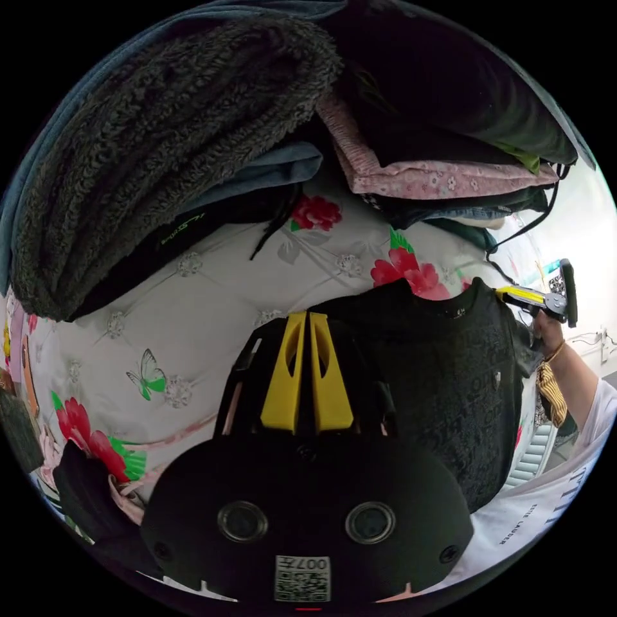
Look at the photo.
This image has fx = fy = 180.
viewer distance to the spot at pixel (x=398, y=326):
17.9 centimetres
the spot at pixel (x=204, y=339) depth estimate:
14.6 centimetres
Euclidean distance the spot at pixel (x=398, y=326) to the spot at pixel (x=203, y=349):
19.4 centimetres
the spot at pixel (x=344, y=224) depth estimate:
21.5 centimetres
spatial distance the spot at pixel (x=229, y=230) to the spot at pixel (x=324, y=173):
18.8 centimetres
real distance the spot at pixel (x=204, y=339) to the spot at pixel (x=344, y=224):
20.8 centimetres
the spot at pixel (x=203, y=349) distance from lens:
14.3 centimetres
